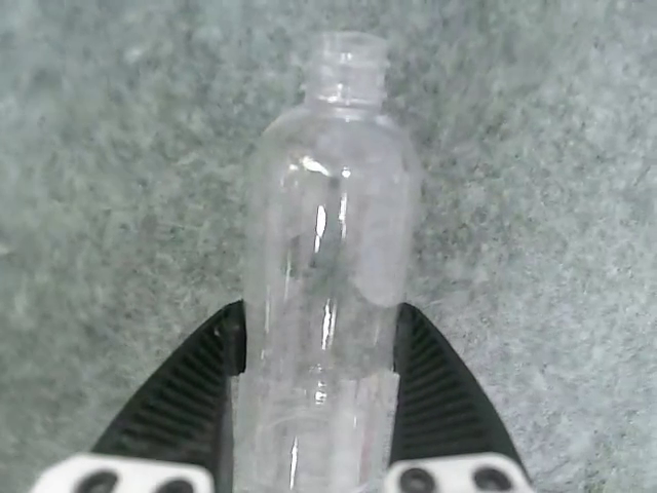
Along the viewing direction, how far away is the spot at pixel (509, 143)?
14.8 centimeters.
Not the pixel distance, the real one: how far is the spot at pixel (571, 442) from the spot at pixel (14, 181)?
21.7 centimeters.
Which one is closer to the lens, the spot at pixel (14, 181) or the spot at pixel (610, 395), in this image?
The spot at pixel (14, 181).
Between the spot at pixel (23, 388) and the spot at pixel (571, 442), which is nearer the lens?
The spot at pixel (23, 388).
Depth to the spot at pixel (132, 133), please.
12.0 centimeters.
